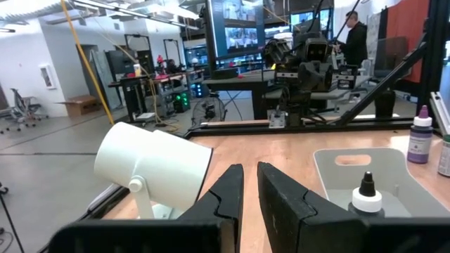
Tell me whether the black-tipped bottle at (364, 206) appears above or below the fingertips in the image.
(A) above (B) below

(B) below

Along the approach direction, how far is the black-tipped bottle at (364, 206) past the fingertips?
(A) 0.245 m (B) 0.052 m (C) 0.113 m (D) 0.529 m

(C) 0.113 m

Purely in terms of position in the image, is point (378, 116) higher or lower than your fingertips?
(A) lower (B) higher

(B) higher

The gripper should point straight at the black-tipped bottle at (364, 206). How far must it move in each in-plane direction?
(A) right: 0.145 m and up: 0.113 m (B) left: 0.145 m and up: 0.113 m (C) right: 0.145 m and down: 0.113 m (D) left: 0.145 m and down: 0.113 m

(C) right: 0.145 m and down: 0.113 m

